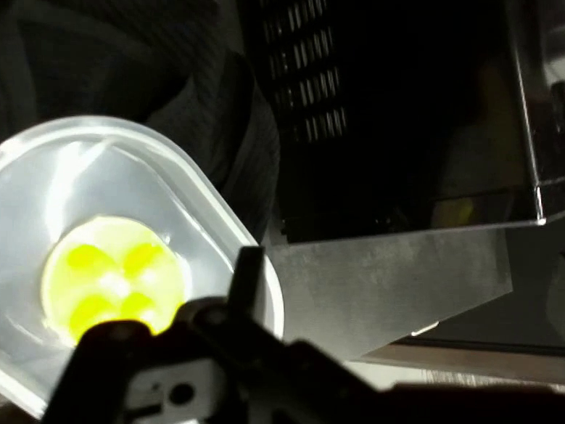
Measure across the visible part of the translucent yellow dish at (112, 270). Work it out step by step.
Real size ≈ 10.6 cm
Opposite edges: (41, 286), (186, 268)
Apparent size = √((186 − 41)² + (286 − 268)²) = 146 px
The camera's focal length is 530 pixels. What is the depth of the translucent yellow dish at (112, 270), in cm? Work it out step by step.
Distance = focal length × real size ÷ apparent size = 530 × 10.6 ÷ 146 = 38.5 cm
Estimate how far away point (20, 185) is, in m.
0.336
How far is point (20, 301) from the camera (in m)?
0.350
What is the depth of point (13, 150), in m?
0.306
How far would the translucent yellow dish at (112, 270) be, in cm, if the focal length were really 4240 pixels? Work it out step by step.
Distance = focal length × real size ÷ apparent size = 4240 × 10.6 ÷ 146 = 307.8 cm
